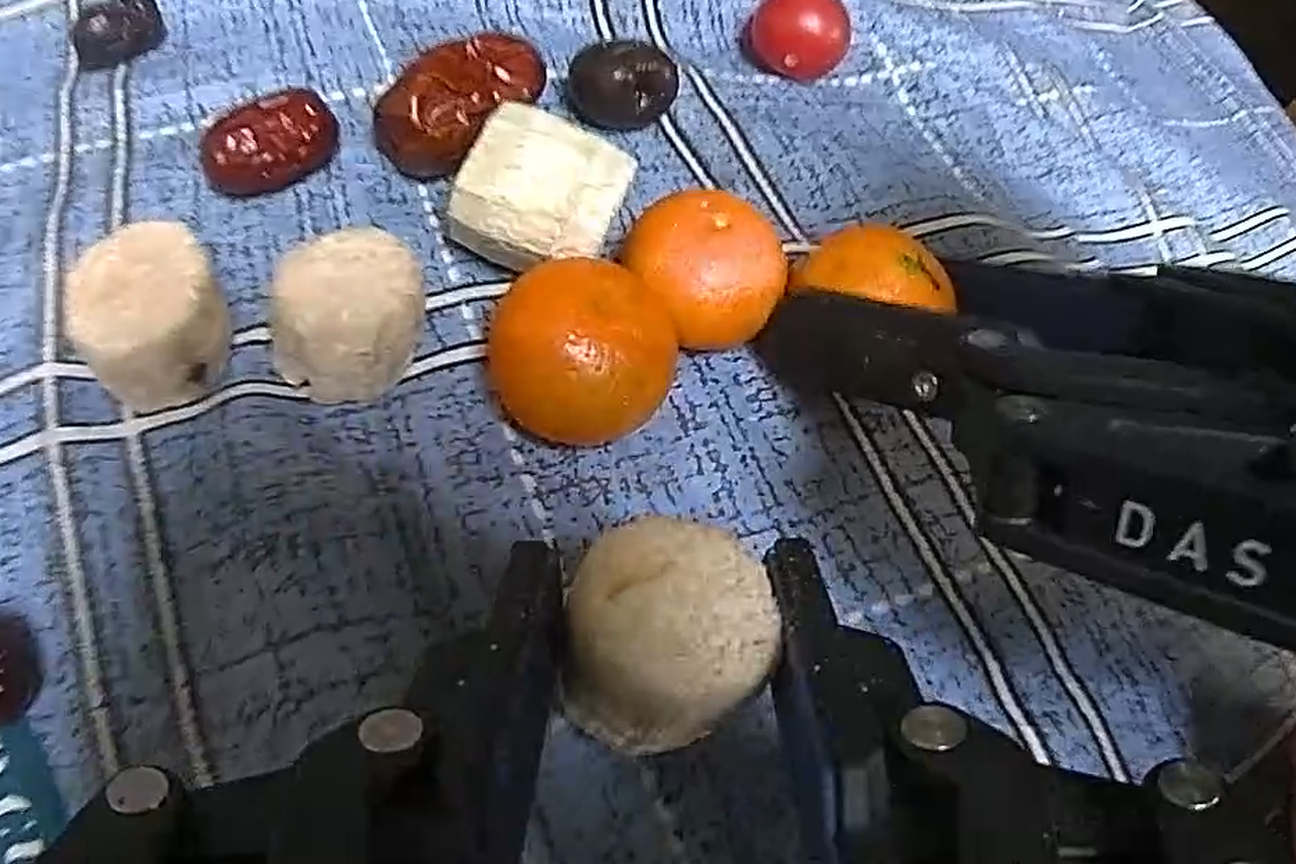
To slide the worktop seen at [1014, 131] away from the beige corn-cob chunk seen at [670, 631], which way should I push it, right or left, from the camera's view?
right
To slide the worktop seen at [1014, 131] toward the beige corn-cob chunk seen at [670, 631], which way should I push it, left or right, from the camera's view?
left
